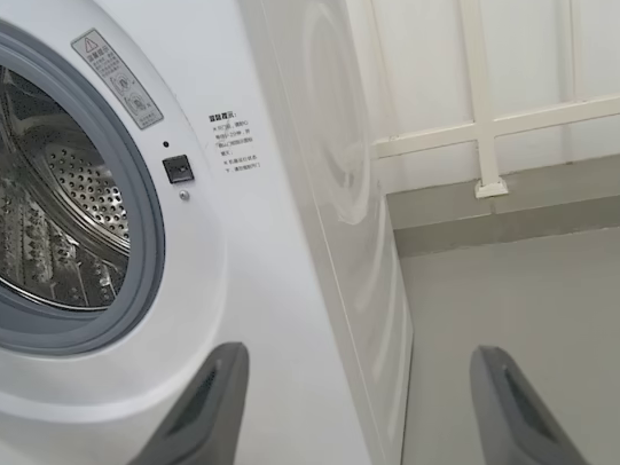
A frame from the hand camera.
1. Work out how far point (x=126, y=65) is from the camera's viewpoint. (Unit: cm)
44.1 centimeters.
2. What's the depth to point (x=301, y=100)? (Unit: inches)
19.8 inches.
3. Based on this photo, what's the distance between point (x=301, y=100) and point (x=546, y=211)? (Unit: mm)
816 millimeters.
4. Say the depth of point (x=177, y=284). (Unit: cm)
52.4 centimeters.
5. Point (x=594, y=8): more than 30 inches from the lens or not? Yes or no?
Yes.
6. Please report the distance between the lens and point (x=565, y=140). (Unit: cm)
129.4 centimeters.
